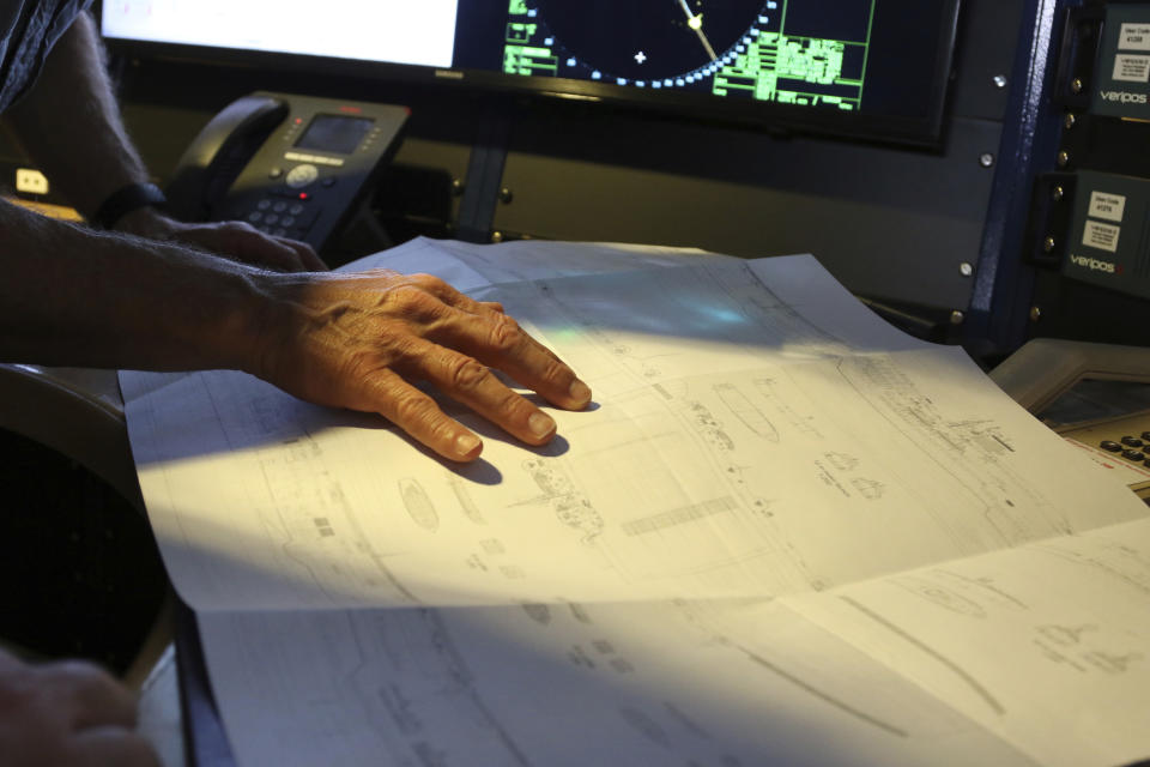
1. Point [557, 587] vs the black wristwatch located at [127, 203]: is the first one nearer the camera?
yep
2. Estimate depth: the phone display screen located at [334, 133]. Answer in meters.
1.265 meters
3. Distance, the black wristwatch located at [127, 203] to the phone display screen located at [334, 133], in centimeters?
16.8 centimeters
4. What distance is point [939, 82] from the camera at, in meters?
1.111 meters
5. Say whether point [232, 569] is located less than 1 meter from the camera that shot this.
yep
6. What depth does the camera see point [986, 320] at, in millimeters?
1111 millimeters
